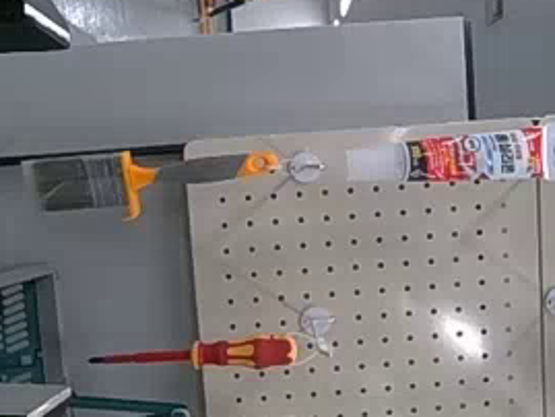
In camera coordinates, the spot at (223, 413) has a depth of 513mm.
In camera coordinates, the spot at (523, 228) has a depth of 501mm.
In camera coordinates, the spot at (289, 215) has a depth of 505mm.
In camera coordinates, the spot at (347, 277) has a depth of 506mm.
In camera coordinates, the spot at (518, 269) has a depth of 503mm.
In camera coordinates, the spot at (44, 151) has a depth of 545mm.
